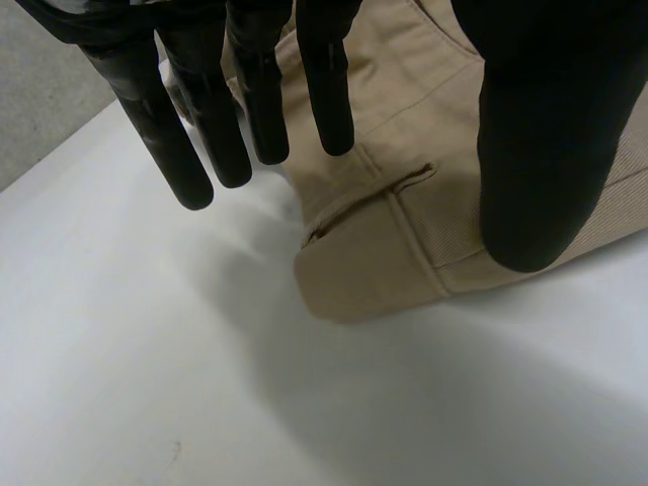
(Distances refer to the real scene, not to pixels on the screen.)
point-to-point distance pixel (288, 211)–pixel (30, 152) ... 45 centimeters
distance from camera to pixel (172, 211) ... 36 centimeters
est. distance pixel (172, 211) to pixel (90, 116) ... 33 centimeters
